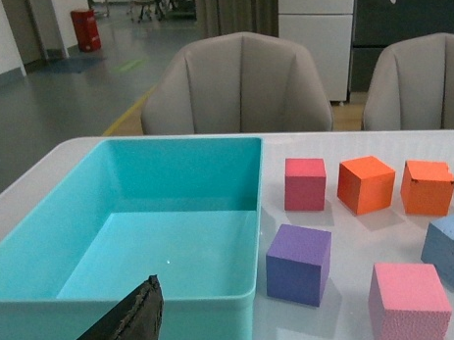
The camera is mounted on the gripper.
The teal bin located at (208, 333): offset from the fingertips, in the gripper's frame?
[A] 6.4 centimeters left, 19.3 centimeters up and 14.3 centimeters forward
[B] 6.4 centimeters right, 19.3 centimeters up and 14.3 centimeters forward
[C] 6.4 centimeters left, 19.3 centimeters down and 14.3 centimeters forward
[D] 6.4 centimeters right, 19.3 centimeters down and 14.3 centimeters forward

C

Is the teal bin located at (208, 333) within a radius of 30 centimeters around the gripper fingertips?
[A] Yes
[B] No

A

